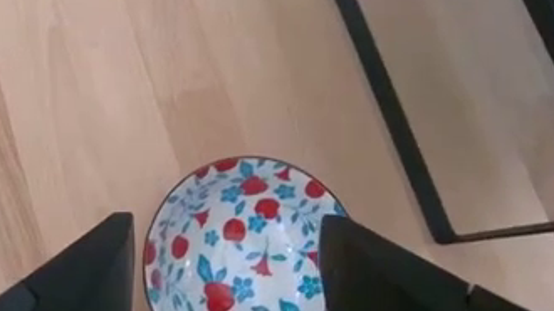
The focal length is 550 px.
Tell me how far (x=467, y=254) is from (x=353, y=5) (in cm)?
19.0

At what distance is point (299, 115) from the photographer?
379mm

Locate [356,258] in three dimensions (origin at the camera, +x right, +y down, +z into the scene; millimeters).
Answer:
(13, 17, 92)

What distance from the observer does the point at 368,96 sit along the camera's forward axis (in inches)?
15.62

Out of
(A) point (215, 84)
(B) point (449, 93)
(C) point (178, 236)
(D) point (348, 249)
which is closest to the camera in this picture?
(D) point (348, 249)

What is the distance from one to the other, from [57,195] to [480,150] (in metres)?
0.293

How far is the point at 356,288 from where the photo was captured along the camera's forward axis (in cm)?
9.3

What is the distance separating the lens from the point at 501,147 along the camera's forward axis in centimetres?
41.7

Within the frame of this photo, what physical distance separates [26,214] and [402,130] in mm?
258

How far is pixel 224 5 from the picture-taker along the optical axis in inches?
14.99

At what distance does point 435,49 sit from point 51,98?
27.6cm

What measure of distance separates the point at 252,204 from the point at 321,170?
6.3 centimetres

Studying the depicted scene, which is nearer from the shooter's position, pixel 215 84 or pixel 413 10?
pixel 215 84

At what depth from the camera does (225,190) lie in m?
0.321

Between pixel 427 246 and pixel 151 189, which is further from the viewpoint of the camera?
pixel 427 246

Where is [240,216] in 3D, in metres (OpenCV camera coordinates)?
(-0.023, 0.037, 0.335)

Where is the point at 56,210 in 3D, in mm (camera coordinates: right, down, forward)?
(-136, 34, 318)

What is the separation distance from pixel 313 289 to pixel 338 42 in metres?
0.176

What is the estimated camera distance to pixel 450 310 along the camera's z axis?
7.3cm

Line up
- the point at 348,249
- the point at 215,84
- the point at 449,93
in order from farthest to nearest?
the point at 449,93 > the point at 215,84 > the point at 348,249

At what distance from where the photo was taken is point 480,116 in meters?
0.418

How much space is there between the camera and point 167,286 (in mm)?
298
